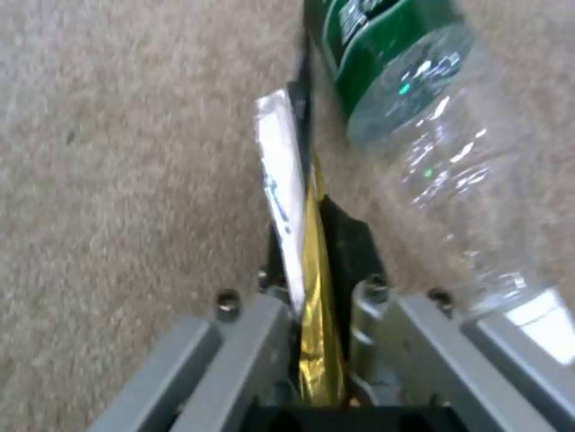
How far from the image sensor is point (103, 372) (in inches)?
4.31

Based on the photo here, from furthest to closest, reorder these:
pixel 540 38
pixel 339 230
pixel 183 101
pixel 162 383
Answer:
pixel 540 38, pixel 183 101, pixel 339 230, pixel 162 383

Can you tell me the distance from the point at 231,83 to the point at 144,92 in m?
0.047

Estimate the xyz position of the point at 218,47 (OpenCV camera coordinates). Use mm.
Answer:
(-40, -75, 169)

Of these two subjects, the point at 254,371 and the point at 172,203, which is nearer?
the point at 254,371

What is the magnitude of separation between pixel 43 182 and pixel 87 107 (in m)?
0.036

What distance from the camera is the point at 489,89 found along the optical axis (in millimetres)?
177

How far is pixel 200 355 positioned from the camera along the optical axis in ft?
0.231

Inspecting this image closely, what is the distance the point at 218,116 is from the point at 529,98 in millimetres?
188

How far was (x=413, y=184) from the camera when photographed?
12.8 cm

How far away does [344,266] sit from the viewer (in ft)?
0.328

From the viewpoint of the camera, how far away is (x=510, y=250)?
0.464 feet

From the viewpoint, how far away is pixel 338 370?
9.7 cm

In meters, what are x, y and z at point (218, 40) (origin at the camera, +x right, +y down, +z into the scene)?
(-0.041, -0.078, 0.171)

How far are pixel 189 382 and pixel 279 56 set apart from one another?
14.6cm

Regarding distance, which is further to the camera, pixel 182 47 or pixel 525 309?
pixel 182 47

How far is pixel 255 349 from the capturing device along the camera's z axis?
0.225 ft
